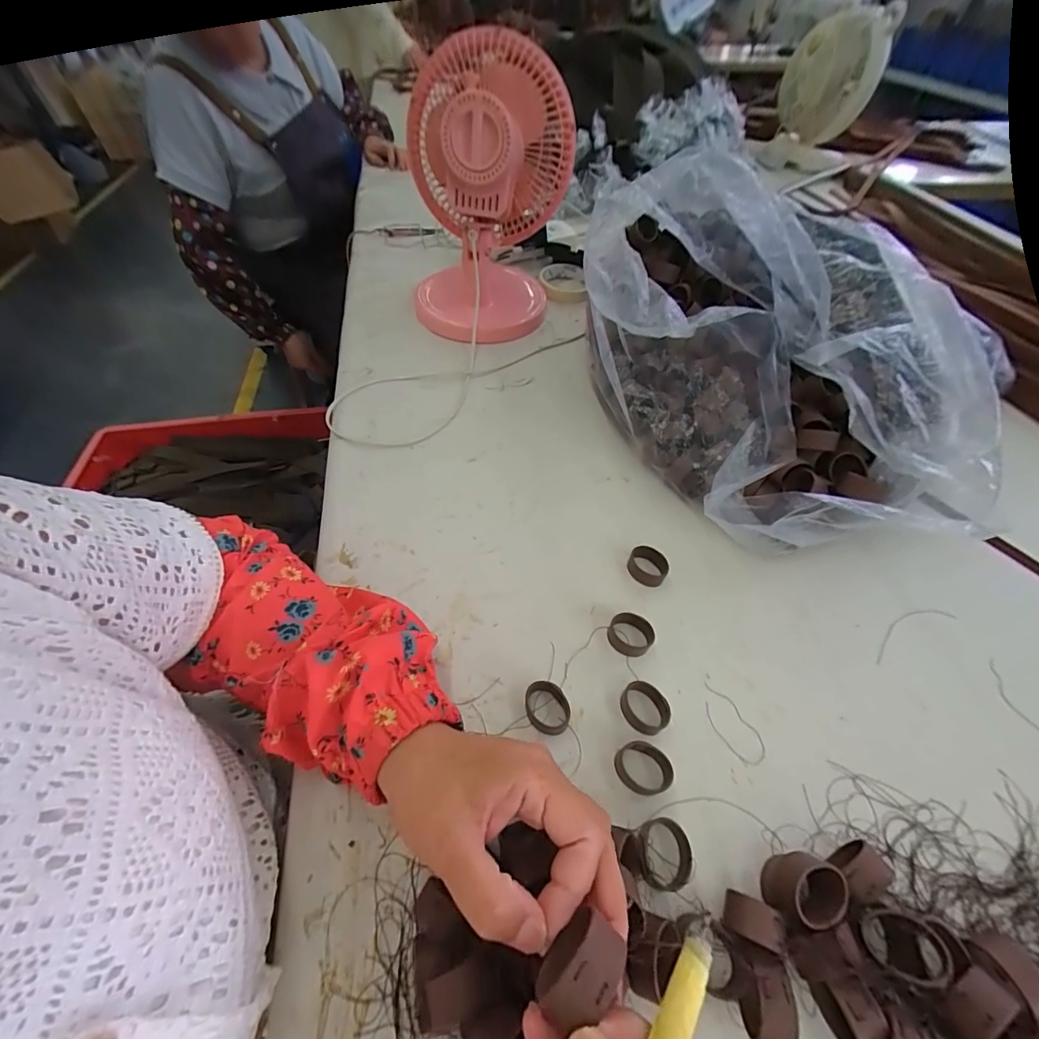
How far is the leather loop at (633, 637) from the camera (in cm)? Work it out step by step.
Edges: (606, 634), (655, 634)
True size ~ 4.0 cm
Size in the image = 655 - 606 = 49 px
Focal length ~ 440 px
Depth = focal length * true size / size in the image = 440 * 4.0 / 49 = 35.9 cm
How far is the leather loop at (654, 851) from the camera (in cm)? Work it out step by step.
Edges: (665, 817), (665, 892)
True size ~ 4.6 cm
Size in the image = 892 - 817 = 75 px
Depth = focal length * true size / size in the image = 440 * 4.6 / 75 = 27.0 cm
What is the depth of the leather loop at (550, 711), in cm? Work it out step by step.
Edges: (548, 680), (548, 736)
True size ~ 4.0 cm
Size in the image = 736 - 680 = 56 px
Depth = focal length * true size / size in the image = 440 * 4.0 / 56 = 31.4 cm
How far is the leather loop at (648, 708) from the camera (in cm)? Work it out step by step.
Edges: (624, 688), (665, 728)
True size ~ 4.2 cm
Size in the image = sqrt((665 - 624)**2 + (728 - 688)**2) = 57 px
Depth = focal length * true size / size in the image = 440 * 4.2 / 57 = 32.4 cm
